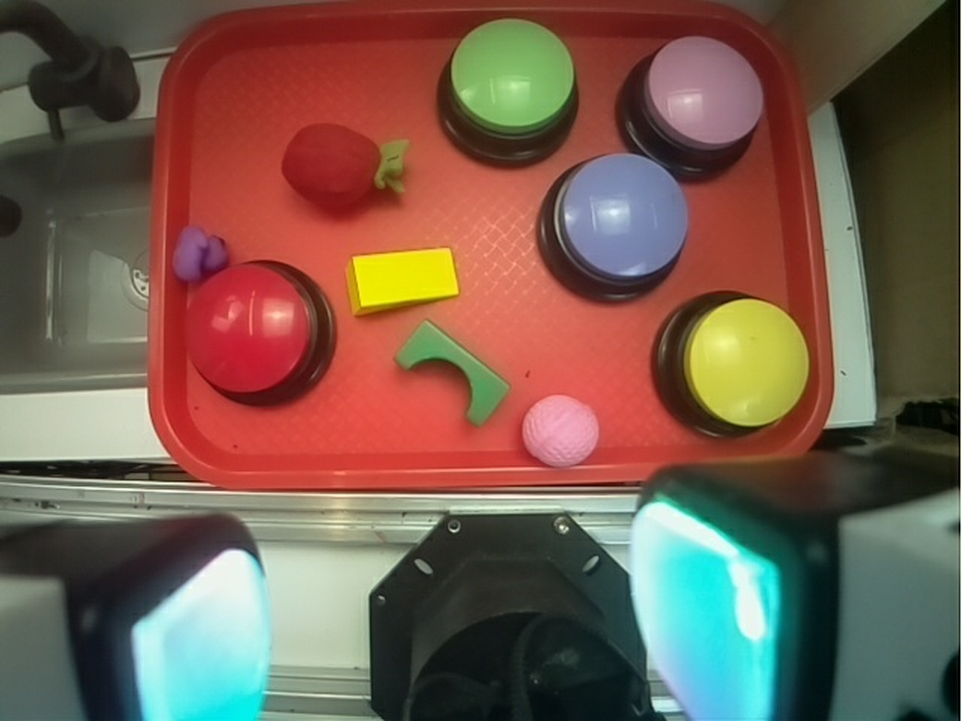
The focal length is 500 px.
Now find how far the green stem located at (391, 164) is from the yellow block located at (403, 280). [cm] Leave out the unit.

6.6

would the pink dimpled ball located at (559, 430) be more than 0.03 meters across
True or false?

True

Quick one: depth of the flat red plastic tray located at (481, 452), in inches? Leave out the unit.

11.5

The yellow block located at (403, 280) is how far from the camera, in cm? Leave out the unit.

28.9

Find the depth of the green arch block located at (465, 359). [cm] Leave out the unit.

28.3

